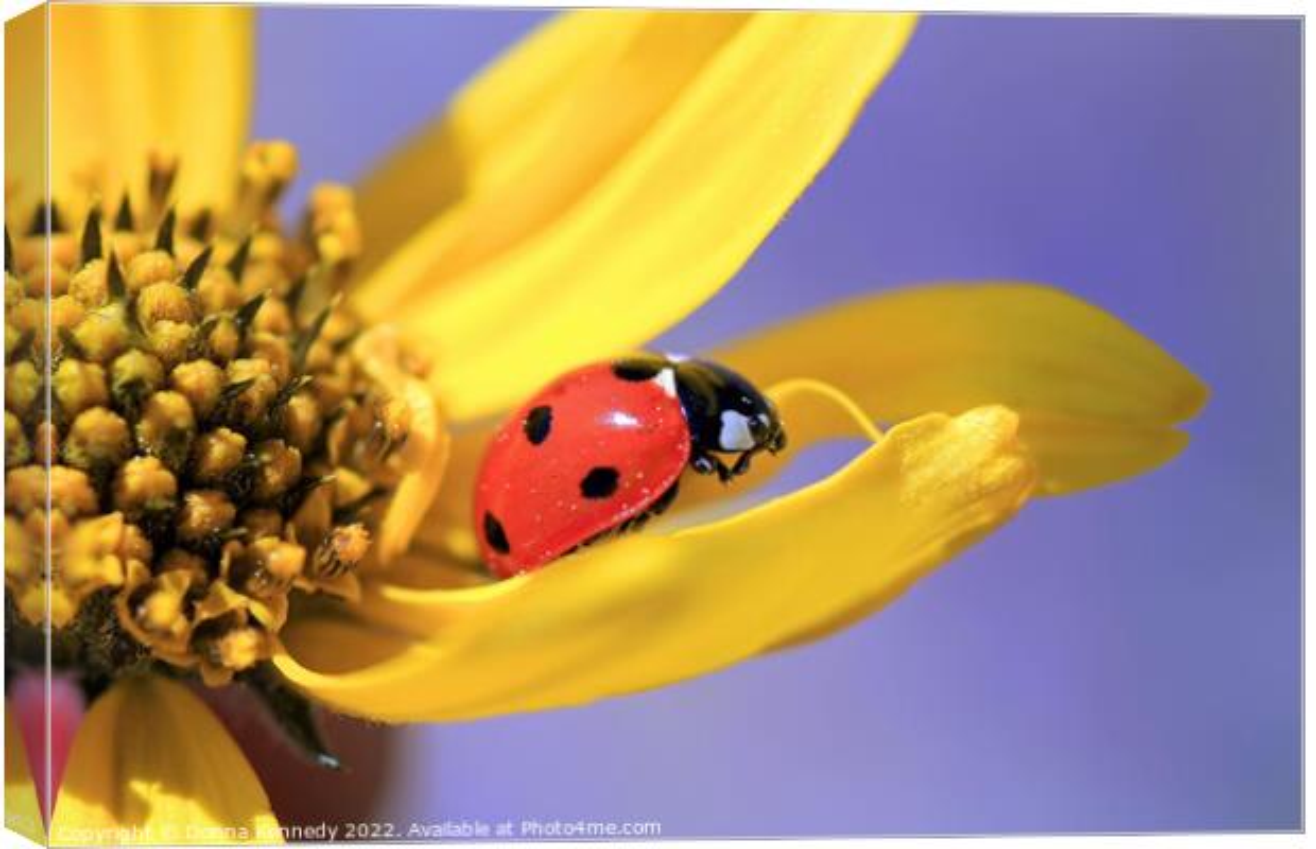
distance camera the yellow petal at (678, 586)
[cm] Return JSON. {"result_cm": 6.9}
